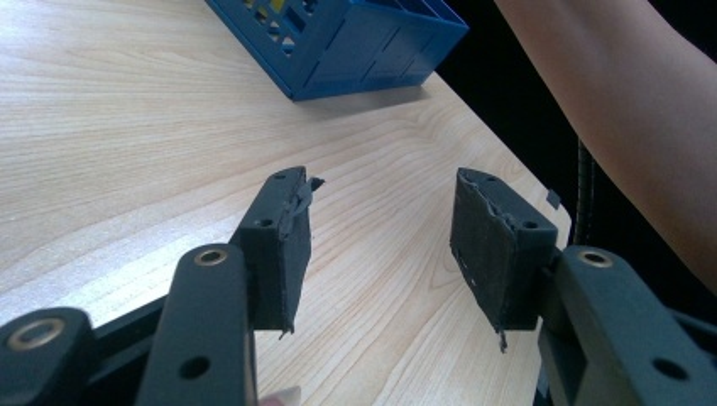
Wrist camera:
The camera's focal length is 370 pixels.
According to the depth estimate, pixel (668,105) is 211 mm from the camera.
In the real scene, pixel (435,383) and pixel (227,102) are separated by 220 mm, point to point.
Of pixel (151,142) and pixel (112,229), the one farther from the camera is pixel (151,142).
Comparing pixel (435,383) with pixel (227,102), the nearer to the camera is pixel (435,383).
